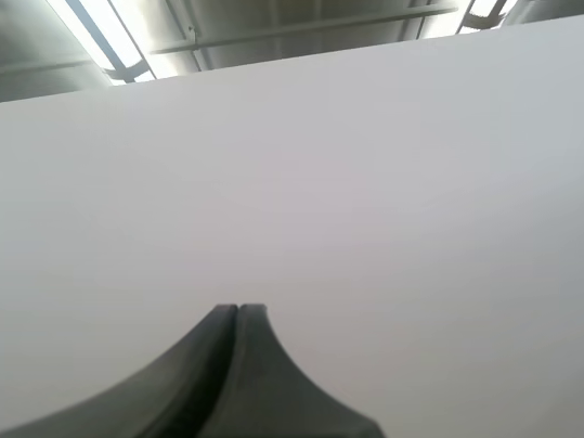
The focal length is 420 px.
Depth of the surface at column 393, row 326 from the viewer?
Approximately 51.2 cm.
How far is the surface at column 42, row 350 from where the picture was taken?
The depth is 52.6 cm.
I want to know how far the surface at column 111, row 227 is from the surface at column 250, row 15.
They're about 274.1 cm apart.
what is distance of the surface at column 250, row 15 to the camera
290.6 cm.
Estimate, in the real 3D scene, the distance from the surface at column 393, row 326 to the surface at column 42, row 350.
About 44.1 cm.
